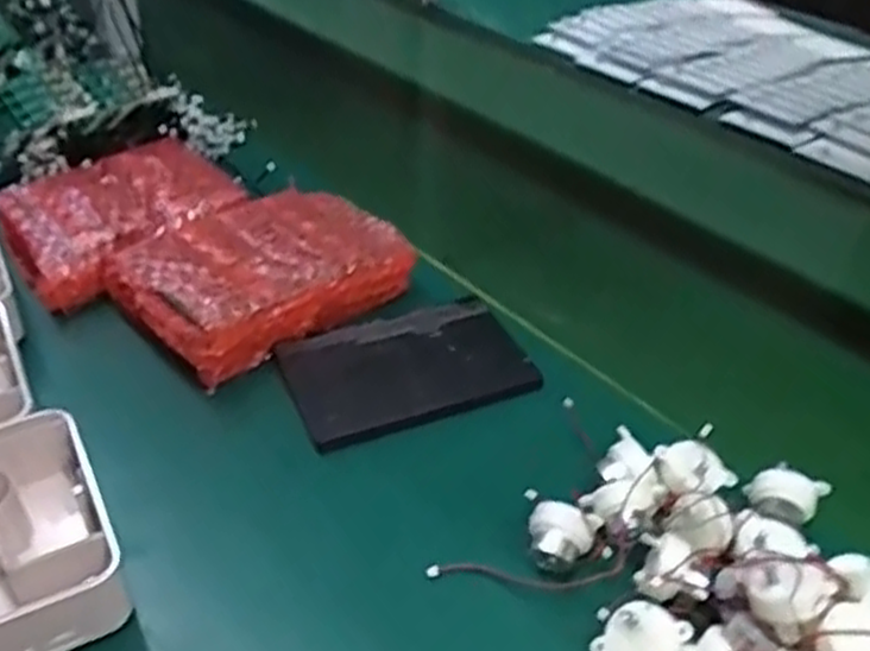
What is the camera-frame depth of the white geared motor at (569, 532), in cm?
45.8
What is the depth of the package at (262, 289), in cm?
63.9
